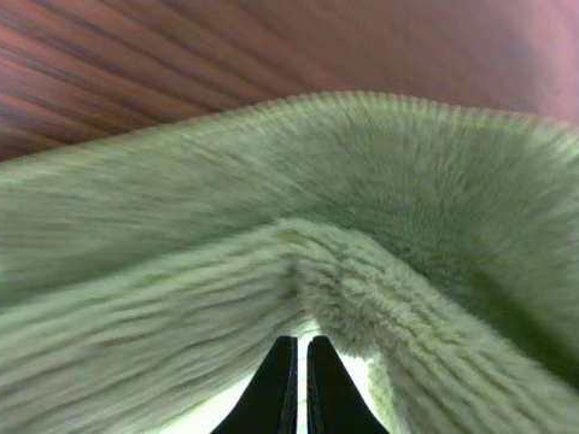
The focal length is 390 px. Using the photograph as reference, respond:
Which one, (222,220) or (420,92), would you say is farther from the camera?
(420,92)

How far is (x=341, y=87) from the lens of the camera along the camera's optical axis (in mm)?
109

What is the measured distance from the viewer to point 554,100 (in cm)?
16.1

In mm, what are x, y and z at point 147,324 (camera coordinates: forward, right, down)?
(97, -35, 27)

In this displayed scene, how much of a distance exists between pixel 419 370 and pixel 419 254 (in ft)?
0.134

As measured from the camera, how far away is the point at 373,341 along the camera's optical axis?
107 mm

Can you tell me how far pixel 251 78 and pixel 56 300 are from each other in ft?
0.224

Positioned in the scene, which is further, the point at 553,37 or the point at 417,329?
the point at 553,37

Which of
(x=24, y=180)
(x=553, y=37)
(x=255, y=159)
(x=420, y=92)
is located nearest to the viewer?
(x=24, y=180)

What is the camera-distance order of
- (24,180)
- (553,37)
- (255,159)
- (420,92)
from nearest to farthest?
(24,180)
(255,159)
(420,92)
(553,37)

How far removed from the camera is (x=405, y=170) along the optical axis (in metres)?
0.126

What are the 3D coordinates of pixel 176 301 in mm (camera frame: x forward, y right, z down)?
(100, -29, 22)

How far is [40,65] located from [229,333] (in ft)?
0.247

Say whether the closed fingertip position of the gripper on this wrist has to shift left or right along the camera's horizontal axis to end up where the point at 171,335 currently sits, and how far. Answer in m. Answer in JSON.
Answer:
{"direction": "left", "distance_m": 0.031}

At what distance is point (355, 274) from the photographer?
0.359ft

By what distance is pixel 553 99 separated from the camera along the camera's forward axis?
0.526ft

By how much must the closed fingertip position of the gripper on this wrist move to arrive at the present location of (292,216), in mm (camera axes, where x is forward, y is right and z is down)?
(18, -1, -34)

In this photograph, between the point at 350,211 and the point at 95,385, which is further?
the point at 350,211

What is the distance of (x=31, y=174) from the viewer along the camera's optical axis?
7.9 centimetres

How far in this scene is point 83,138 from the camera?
0.268 ft

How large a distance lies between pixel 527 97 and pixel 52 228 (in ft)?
0.547

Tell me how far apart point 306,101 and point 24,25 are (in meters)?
0.063

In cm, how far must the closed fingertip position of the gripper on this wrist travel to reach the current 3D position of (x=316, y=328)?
2.3

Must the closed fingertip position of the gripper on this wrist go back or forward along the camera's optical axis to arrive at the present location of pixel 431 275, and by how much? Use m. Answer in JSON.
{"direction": "forward", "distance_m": 0.033}

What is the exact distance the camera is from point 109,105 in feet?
0.271

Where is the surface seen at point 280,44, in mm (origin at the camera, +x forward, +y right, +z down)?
(97, -2, -43)

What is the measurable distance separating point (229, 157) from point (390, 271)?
54mm
